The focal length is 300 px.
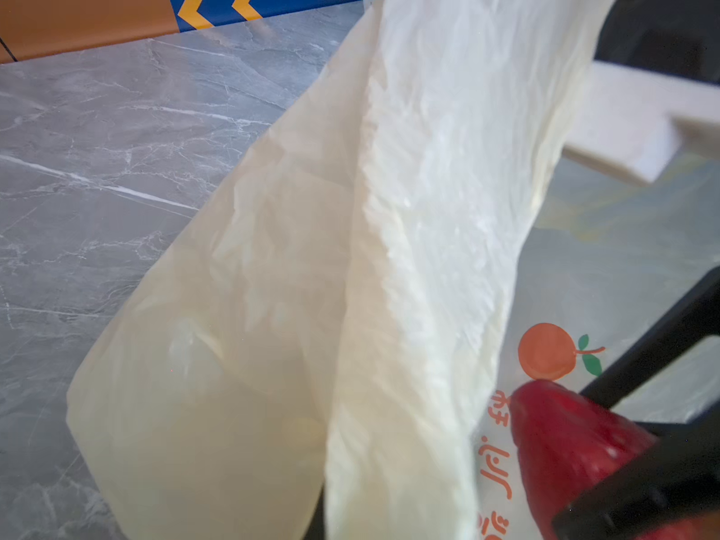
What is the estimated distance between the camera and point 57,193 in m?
0.28

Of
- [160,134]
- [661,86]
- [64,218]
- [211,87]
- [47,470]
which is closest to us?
[661,86]

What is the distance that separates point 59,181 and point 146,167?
0.251 feet

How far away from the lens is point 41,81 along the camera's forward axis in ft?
1.13

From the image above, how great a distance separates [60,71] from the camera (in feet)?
1.17

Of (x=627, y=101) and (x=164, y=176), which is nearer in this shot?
(x=627, y=101)

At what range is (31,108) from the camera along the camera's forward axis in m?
0.33

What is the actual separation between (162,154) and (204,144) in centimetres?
4.3

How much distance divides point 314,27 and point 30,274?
48.0 centimetres

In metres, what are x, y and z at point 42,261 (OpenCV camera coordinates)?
(-0.268, -0.007, 0.253)

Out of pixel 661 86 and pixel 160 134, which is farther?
pixel 160 134

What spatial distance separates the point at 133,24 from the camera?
42.3 centimetres

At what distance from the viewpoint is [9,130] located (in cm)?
30.9

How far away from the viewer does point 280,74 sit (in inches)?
16.28

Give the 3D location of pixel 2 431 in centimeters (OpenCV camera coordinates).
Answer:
(-23.7, 10.0, 20.0)

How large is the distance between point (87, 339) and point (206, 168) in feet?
0.59

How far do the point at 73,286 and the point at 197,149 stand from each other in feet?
0.56

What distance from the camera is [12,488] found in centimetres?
18.9

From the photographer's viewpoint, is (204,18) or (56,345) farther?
(204,18)

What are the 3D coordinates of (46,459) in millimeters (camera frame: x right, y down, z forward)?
(-205, 115, 197)

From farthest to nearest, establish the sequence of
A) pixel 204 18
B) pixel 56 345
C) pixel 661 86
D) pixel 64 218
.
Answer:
1. pixel 204 18
2. pixel 64 218
3. pixel 56 345
4. pixel 661 86

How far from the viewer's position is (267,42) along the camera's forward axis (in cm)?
44.4

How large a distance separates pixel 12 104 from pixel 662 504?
56.0 cm
